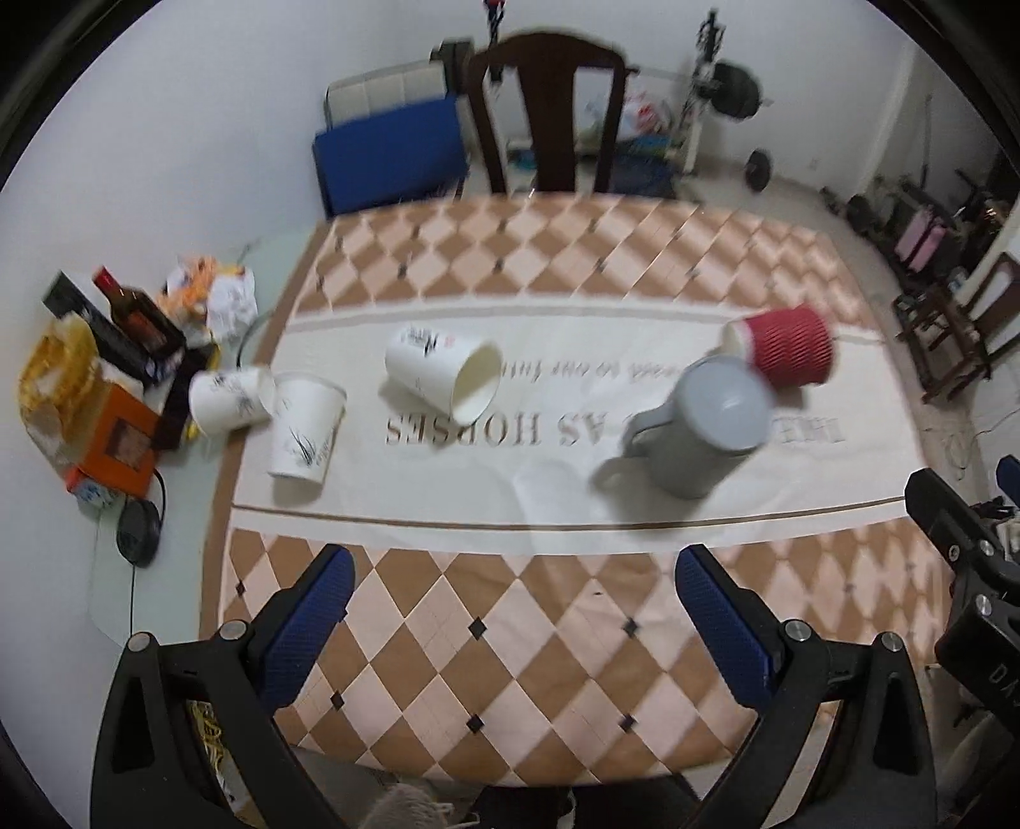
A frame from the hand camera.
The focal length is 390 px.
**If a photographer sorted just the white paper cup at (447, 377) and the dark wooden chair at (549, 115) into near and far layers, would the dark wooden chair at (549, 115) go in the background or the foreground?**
the background

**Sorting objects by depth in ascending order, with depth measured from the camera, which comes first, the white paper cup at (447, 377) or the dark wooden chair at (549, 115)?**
the white paper cup

